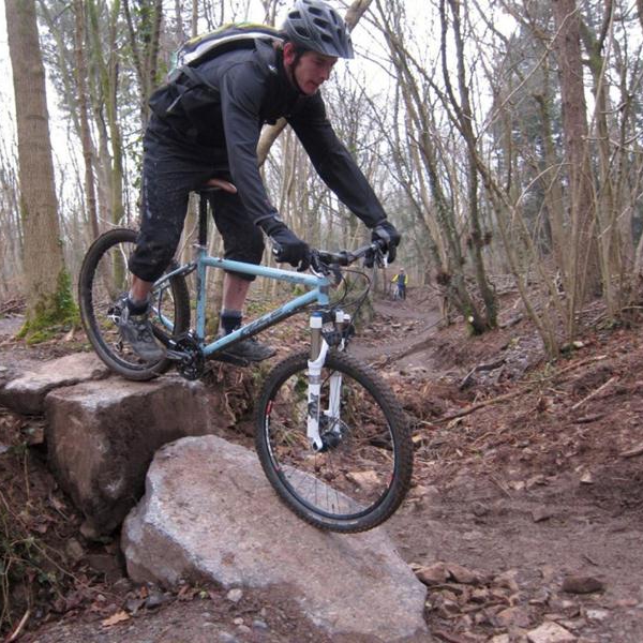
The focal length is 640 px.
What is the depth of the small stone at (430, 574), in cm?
299.0
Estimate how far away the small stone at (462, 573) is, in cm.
298.4
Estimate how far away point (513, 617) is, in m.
2.65
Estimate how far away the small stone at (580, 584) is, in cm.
276.4
